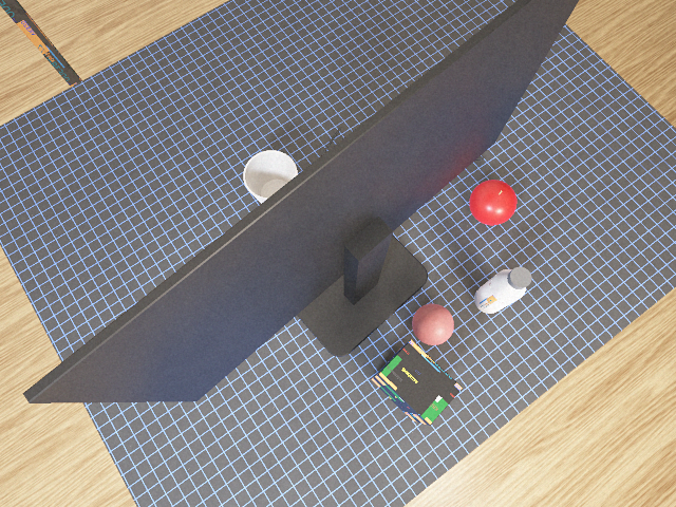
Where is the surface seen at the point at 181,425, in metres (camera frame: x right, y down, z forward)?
(-0.251, 0.275, 0.764)

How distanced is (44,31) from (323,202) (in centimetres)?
238.5

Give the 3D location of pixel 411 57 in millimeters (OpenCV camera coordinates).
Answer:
(148, -396, 966)

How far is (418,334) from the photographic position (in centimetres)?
75.7

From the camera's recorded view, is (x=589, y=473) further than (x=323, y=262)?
Yes

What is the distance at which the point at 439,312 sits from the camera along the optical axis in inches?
29.53

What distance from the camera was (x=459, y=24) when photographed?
3.242 feet

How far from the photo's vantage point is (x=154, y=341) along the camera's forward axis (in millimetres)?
367

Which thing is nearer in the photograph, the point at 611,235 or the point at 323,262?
the point at 323,262

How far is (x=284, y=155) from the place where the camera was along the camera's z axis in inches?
32.03

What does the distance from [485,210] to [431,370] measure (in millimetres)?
316

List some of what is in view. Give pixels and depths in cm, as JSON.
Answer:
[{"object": "box", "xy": [416, 383], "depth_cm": 61.4}, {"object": "bottle", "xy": [502, 289], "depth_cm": 69.9}, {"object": "cup", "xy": [268, 173], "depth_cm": 86.6}, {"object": "ball", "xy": [432, 324], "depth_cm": 74.1}]

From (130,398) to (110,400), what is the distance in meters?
0.034

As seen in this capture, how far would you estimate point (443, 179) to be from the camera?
0.675 metres

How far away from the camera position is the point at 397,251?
0.835 m

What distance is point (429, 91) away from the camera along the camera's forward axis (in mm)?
377

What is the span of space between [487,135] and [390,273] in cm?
28.0

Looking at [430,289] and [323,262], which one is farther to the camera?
[430,289]
